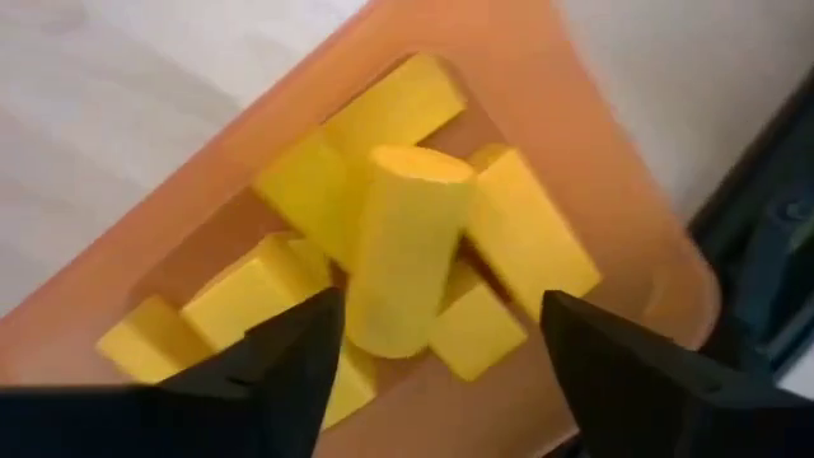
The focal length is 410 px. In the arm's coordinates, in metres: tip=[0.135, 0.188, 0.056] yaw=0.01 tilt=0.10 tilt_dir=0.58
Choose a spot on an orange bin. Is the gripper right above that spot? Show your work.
Orange bin: pixel (201, 220)
Where the gripper would land: (439, 275)
Error right in the picture ~ -0.089 m
Error up in the picture ~ 0.004 m
Picture right, in the arm's axes = (cos(yaw), sin(yaw)) = (cos(0.01), sin(0.01)) = (1.000, 0.010)
Picture up, in the arm's axes = (-sin(yaw), cos(yaw)) = (-0.010, 1.000)
Move = error right * picture right + error up * picture up = -0.089 * (1.000, 0.010) + 0.004 * (-0.010, 1.000) = (-0.089, 0.003) m
Target = tip + move = (0.135, 0.188) + (-0.089, 0.003) = (0.046, 0.191) m
Distance to move = sqrt((-0.089)**2 + 0.003**2) = 0.089 m
Lined up (within 0.02 m)? 0.089 >= 0.02, so no
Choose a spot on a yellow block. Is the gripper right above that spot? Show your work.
Yellow block: pixel (527, 243)
Where the gripper would land: (439, 275)
Error right in the picture ~ 0.032 m
Error up in the picture ~ 0.005 m
Picture right, in the arm's axes = (cos(yaw), sin(yaw)) = (cos(0.01), sin(0.01)) = (1.000, 0.010)
Picture up, in the arm's axes = (-sin(yaw), cos(yaw)) = (-0.010, 1.000)
Move = error right * picture right + error up * picture up = 0.032 * (1.000, 0.010) + 0.005 * (-0.010, 1.000) = (0.032, 0.005) m
Target = tip + move = (0.135, 0.188) + (0.032, 0.005) = (0.167, 0.193) m
Distance to move = sqrt(0.032**2 + 0.005**2) = 0.032 m
Lined up (within 0.02 m)? 0.032 >= 0.02, so no
